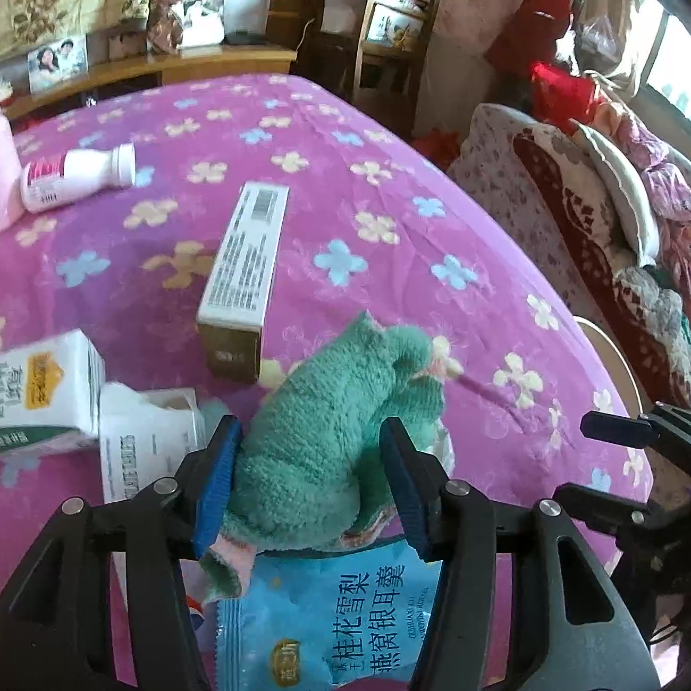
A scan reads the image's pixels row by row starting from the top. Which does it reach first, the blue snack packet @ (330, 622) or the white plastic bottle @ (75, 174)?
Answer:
The white plastic bottle
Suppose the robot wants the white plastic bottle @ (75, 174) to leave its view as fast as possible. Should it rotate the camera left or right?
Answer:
Right
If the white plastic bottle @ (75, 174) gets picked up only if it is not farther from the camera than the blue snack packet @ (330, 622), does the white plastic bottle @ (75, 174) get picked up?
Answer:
No
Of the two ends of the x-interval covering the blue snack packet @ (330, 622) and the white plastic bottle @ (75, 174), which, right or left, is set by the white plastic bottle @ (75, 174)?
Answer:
Left
